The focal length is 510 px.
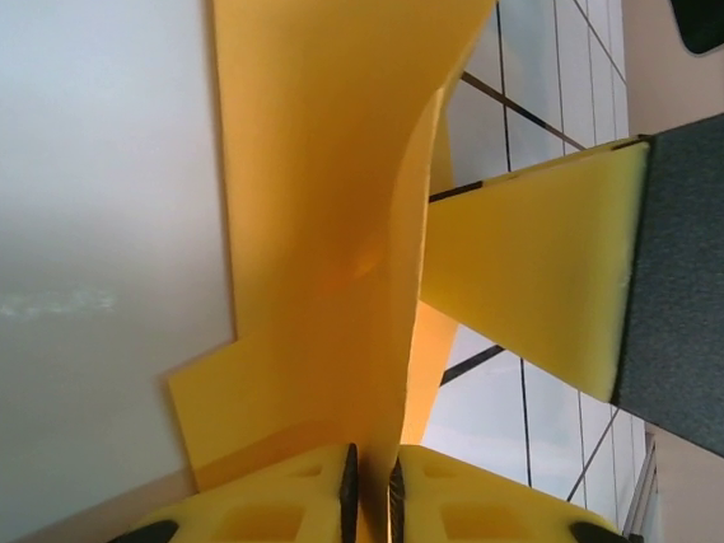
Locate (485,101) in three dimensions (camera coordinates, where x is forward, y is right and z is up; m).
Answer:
(0.194, 0.048, 0.066)

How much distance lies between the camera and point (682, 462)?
1.918 feet

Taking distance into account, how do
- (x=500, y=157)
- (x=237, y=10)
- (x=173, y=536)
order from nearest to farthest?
(x=173, y=536)
(x=237, y=10)
(x=500, y=157)

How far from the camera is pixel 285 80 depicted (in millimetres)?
99

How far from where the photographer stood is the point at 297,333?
0.098 metres

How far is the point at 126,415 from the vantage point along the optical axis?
2.86 inches

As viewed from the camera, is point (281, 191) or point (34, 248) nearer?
point (34, 248)

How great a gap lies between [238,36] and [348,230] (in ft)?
0.144

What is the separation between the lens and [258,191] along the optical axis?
93 millimetres

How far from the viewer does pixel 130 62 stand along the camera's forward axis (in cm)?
7.6

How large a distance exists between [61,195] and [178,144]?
2.1 centimetres

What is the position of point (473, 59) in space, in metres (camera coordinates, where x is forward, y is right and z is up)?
(0.187, 0.042, 0.079)

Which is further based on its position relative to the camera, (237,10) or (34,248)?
(237,10)

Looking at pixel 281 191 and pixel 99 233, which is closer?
pixel 99 233

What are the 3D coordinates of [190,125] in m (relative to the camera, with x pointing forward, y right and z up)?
(0.084, -0.029, 0.024)

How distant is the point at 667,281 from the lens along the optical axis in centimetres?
6.8

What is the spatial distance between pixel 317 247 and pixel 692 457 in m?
0.659

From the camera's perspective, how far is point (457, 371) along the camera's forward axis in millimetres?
162

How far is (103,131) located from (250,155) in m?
0.026

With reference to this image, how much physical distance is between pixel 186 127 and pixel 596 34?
414 millimetres

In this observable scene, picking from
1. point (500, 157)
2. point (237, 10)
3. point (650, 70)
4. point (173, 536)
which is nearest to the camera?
point (173, 536)

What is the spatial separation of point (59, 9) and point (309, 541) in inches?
3.01

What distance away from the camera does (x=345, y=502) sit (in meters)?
0.071
